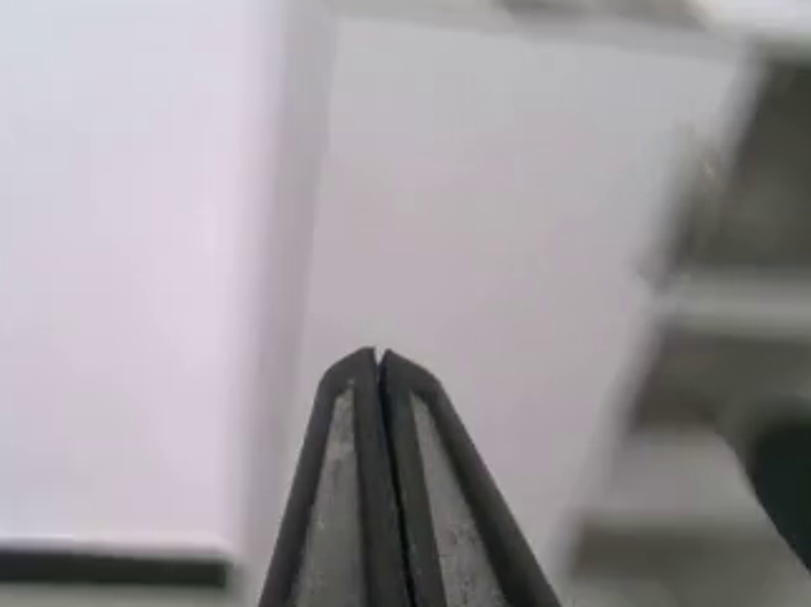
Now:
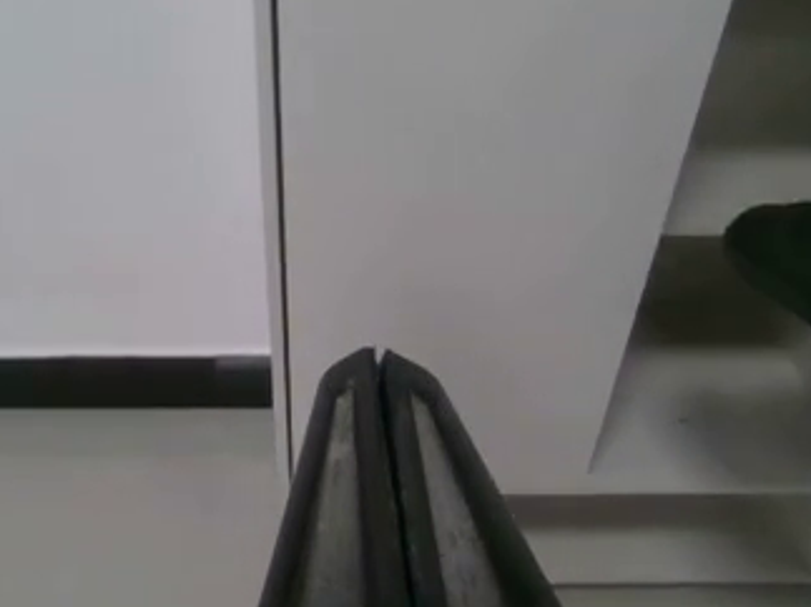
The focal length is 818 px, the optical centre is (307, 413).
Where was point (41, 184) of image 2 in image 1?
[31, 406]
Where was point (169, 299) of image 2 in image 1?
[135, 500]
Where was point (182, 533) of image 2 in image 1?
out of view
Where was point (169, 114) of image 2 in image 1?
[152, 362]
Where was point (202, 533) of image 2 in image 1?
out of view
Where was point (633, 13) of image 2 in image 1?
[542, 419]
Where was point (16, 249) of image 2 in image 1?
[0, 455]
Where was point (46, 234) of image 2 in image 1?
[30, 445]
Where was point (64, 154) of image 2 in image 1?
[55, 385]
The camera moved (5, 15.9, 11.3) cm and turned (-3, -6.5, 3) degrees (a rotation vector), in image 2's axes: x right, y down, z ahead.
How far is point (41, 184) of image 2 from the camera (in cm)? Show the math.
In image 1: (31, 406)
Lens distortion: small
Without the rotation = (31, 406) rotated by (3, 6.5, -3) degrees = (130, 376)
Shift in y = 376 - 184 = 192 px
Pixels from centre = 376 - 413 = -37 px
Depth = (focal length * move down - pixels from centre * move ahead) / shift = (818 * 15.9 - (-37) * 11.3) / 192 = (13006.2 - (-418.1)) / 192 = 13424.3 / 192 = 69.9 cm
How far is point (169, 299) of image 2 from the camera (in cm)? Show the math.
In image 1: (135, 500)
Lens distortion: small
Without the rotation = (135, 500) rotated by (3, 6.5, -3) degrees = (234, 462)
Shift in y = 462 - 299 = 163 px
Pixels from centre = 462 - 413 = 49 px
Depth = (focal length * move down - pixels from centre * move ahead) / shift = (818 * 15.9 - 49 * 11.3) / 163 = (13006.2 - 553.7) / 163 = 12452.5 / 163 = 76.4 cm
